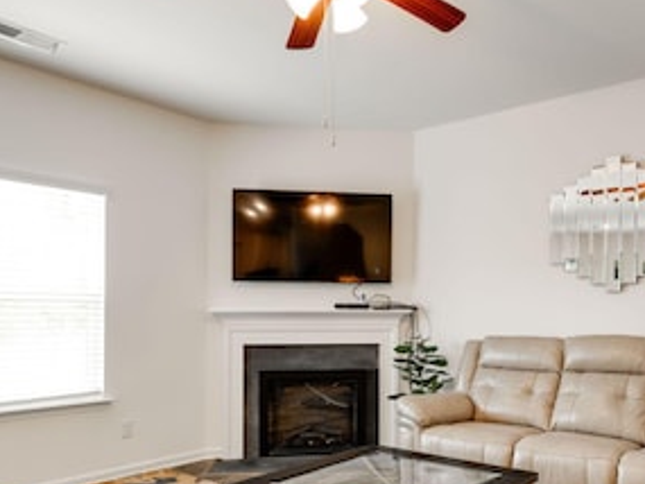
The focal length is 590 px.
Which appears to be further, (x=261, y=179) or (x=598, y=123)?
(x=261, y=179)

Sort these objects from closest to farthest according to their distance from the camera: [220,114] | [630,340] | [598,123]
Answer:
1. [630,340]
2. [598,123]
3. [220,114]

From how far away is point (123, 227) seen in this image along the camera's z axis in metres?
4.34

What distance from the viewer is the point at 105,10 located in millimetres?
3222

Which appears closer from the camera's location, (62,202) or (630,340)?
(630,340)

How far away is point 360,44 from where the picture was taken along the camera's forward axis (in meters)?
3.46

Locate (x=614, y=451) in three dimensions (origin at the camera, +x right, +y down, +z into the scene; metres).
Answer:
(1.45, 1.04, 2.67)

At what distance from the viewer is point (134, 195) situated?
4417 mm

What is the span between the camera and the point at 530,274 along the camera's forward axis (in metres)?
4.17

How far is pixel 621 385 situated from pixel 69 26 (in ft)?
11.8

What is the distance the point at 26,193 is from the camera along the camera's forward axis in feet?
13.0

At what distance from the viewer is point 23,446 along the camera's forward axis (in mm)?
3714

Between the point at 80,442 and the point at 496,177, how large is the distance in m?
3.46

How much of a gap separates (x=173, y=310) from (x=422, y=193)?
218cm

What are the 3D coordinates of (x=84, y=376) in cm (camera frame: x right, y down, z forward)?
(-156, 93, 410)

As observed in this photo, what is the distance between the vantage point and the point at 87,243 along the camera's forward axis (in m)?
4.20

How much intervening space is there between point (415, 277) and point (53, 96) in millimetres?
2838

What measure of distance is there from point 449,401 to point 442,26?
2.19m

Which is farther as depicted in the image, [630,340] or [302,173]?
[302,173]

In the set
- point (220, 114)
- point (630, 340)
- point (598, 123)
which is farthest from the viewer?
point (220, 114)

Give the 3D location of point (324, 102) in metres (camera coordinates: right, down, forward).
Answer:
(0.05, -0.96, 4.37)

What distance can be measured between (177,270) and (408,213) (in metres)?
1.88

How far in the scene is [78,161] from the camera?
13.6ft
